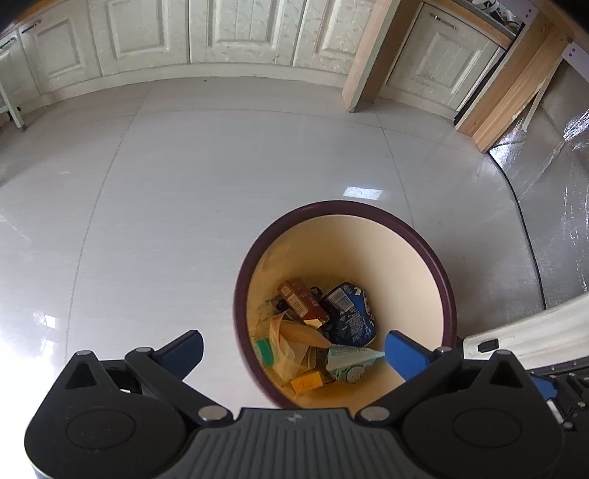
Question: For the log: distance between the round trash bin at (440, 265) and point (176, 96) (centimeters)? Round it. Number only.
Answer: 86

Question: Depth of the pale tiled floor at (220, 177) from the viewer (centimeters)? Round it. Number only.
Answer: 59

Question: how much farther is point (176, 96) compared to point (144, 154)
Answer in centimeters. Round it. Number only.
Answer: 10

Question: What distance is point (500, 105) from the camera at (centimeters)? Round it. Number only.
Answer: 69

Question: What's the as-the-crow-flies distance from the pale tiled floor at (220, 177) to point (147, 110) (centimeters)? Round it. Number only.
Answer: 39

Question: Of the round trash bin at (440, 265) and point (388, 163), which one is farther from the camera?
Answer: point (388, 163)

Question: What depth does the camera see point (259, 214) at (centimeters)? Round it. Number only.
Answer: 57

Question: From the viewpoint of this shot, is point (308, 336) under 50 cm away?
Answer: Yes.

